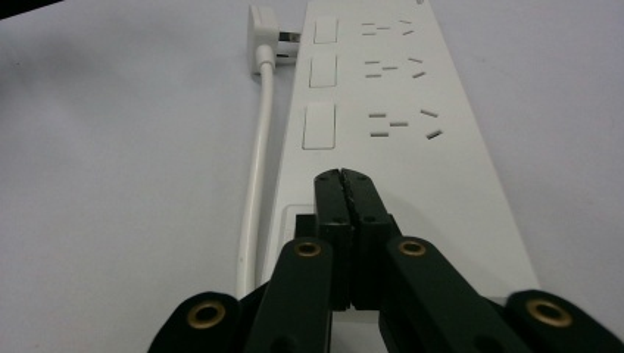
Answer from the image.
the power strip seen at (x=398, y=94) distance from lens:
155 mm.
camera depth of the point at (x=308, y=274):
63 mm.
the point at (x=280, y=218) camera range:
115 mm.
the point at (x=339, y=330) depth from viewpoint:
94 mm.
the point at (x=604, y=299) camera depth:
113 mm.
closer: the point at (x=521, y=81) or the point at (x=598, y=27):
The point at (x=521, y=81).
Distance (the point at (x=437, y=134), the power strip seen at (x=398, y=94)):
31 mm.
